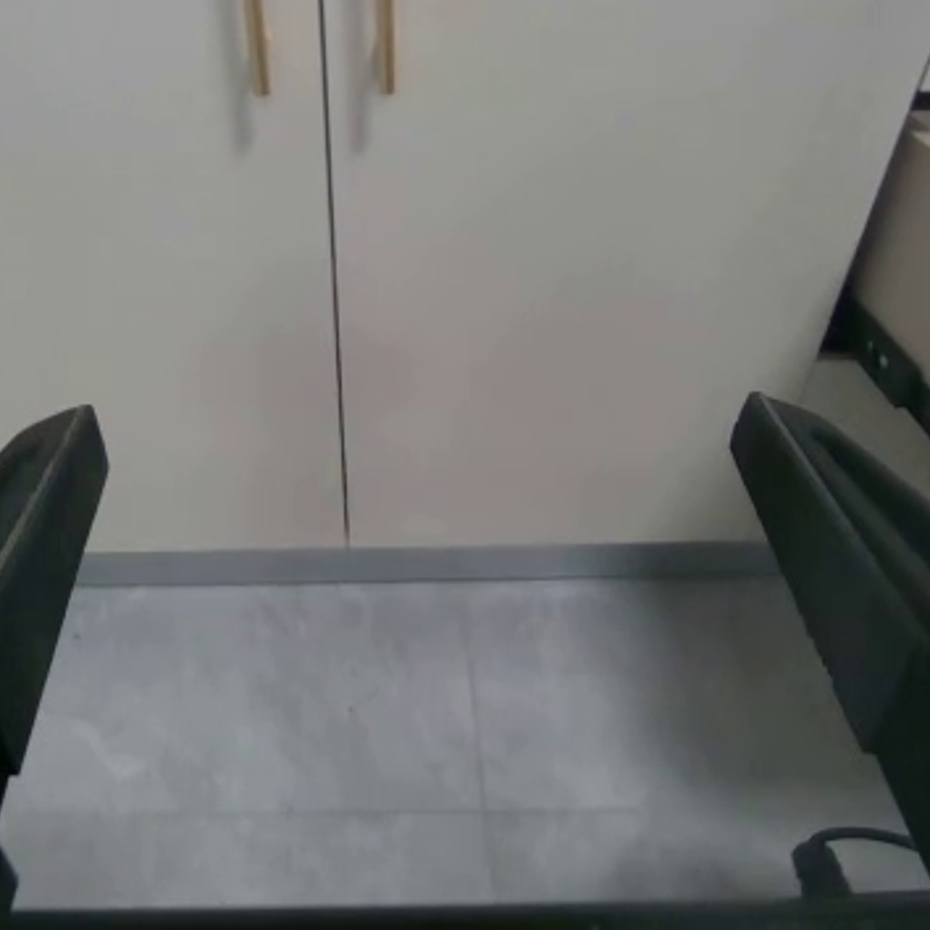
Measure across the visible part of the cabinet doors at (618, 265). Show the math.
Physical span ≈ 41.3 cm
Edges: (337, 265), (844, 265)
Apparent span = 844 − 337 = 507 px
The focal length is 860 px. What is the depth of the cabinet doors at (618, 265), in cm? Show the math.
Depth = focal length × physical span / apparent span = 860 × 41.3 / 507 = 70.1 cm
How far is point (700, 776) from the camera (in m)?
0.831
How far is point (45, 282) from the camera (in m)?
0.682
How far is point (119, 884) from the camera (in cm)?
76.5
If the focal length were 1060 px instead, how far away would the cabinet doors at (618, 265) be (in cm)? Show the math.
Depth = focal length × physical span / apparent span = 1060 × 41.3 / 507 = 86.3 cm
